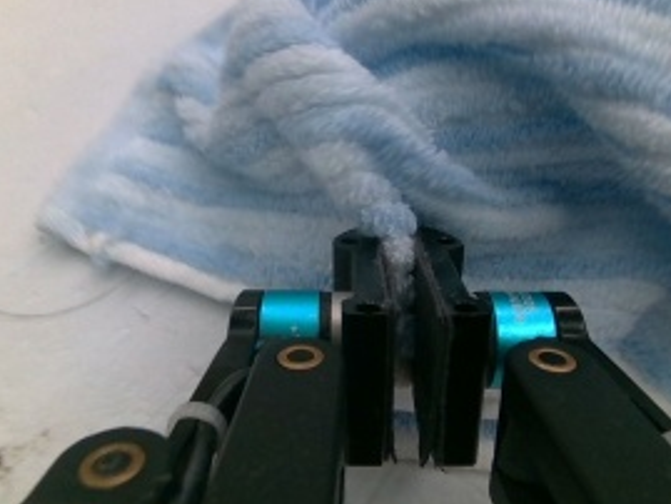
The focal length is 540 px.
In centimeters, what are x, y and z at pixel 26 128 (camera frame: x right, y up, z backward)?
(-9.9, 3.9, -17.1)

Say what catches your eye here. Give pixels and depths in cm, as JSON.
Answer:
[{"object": "blue towel", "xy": [609, 108], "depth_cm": 8.6}]

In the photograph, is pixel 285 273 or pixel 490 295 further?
pixel 285 273

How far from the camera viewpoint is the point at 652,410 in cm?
6.8

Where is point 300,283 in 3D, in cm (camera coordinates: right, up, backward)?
(-0.8, -0.7, -12.1)

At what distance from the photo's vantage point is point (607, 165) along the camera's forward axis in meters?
0.095

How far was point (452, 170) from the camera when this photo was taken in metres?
0.101

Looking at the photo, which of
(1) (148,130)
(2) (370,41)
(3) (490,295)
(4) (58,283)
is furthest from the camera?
(1) (148,130)

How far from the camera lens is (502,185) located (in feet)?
0.340

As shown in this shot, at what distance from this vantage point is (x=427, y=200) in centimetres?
10.4

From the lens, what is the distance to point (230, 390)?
74 mm

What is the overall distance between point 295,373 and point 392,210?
0.042 metres

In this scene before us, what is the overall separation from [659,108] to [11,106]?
0.609 ft

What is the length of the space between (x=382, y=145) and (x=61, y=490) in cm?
7.3

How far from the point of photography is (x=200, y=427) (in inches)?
2.59

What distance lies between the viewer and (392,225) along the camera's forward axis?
0.099 metres

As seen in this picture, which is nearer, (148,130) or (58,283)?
(58,283)

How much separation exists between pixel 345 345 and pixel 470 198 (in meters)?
0.042
